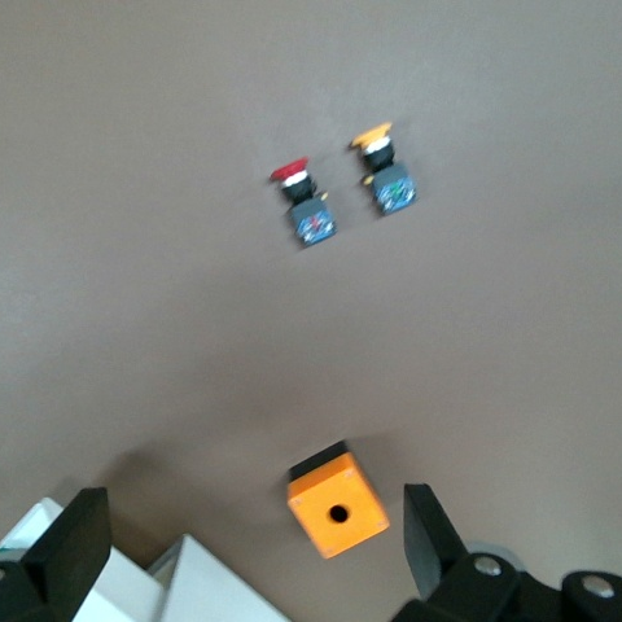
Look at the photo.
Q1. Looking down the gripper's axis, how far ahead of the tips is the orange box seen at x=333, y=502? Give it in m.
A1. About 0.32m.

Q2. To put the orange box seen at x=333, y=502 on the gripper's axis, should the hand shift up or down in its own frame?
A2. Down.

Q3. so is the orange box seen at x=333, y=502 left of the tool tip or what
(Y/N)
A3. N.

